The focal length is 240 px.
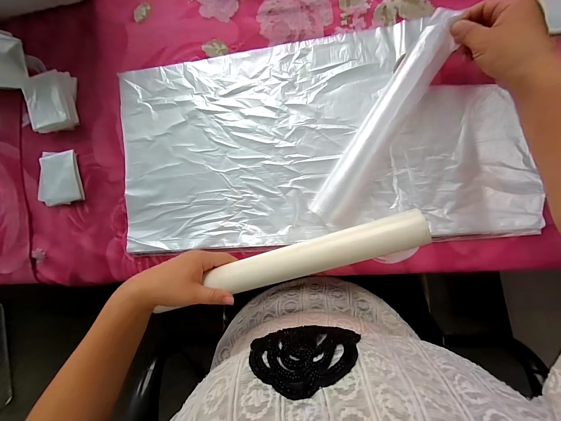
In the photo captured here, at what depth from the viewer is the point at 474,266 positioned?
12.62 inches

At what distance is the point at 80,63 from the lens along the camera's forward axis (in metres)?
0.404

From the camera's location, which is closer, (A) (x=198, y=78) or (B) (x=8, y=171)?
(A) (x=198, y=78)

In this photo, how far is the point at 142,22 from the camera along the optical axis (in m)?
0.391

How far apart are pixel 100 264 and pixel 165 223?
148 mm

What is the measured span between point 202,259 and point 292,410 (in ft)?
0.607

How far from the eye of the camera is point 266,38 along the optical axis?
1.186 ft

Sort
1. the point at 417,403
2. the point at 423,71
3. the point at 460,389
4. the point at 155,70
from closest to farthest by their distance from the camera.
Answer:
the point at 417,403
the point at 460,389
the point at 423,71
the point at 155,70

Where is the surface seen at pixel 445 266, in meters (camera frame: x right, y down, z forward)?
(0.224, 0.076, 0.327)

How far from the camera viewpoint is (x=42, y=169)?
398 mm

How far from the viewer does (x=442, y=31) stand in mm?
290

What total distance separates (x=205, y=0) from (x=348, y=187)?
0.366 meters

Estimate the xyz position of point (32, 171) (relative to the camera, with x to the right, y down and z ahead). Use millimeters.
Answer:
(-418, -66, 405)

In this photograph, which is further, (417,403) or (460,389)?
(460,389)

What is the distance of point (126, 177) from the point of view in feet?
1.267

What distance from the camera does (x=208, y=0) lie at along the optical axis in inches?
14.77

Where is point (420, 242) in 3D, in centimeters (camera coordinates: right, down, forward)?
(13.8, 3.1, 23.8)

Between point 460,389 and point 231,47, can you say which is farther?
point 231,47

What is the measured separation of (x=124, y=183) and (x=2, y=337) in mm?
1281

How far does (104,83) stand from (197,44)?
16.8 cm

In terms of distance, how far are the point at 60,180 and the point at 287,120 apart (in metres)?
0.383

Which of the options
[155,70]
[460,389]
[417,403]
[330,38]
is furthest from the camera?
[155,70]

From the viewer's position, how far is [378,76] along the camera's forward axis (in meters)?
0.336
